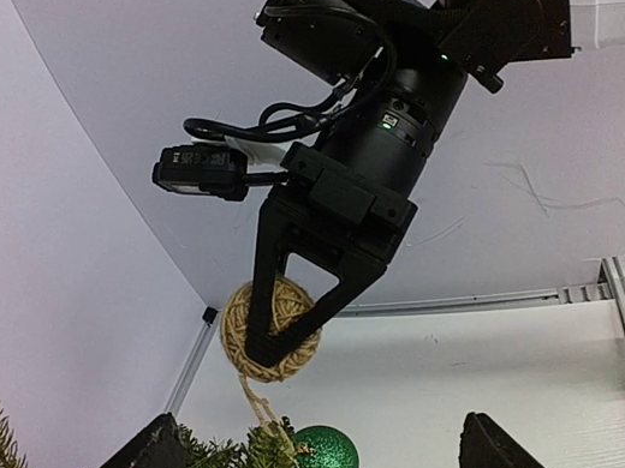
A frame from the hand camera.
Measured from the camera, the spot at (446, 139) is 47.0 cm away.
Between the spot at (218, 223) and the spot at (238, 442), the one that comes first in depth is the spot at (238, 442).
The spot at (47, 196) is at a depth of 52.3 cm.
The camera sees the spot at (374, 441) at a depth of 49.0 cm.
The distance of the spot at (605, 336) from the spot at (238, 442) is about 55.4 cm.
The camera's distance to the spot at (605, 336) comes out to 45.3 cm.
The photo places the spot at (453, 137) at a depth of 46.5 cm.
